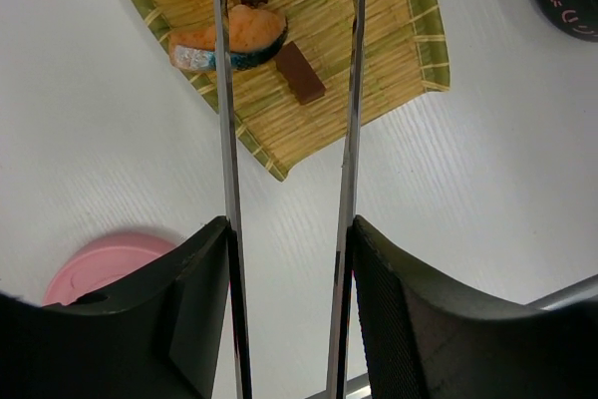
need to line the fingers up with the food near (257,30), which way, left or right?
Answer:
That's left.
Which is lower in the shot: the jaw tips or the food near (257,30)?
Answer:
The jaw tips are lower in the shot.
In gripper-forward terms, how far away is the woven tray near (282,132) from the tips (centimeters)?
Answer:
10.0 cm forward.
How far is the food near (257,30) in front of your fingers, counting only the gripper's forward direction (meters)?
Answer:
About 0.138 m, forward only.
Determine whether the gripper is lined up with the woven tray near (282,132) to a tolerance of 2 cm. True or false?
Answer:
false
